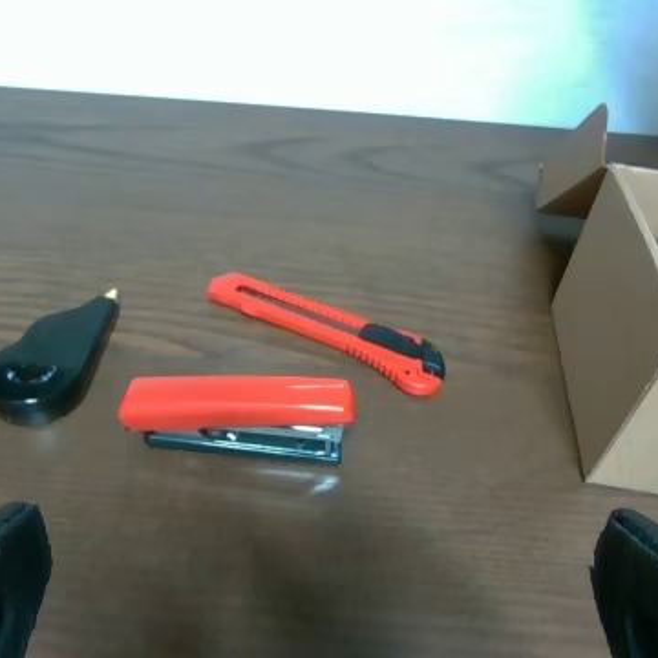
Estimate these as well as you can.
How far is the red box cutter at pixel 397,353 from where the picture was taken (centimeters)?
Looks like 31.9 centimetres.
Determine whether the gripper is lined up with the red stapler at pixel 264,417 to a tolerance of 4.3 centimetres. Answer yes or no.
No
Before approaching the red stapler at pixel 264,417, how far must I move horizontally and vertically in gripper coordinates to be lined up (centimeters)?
The sideways and vertical offset from the gripper's axis to the red stapler at pixel 264,417 is 2.3 centimetres left and 7.4 centimetres down.
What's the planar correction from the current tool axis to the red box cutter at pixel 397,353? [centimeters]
The gripper should go 4.2 centimetres right and 7.9 centimetres down.
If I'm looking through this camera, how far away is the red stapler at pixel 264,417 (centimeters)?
I'd say 25.5 centimetres.
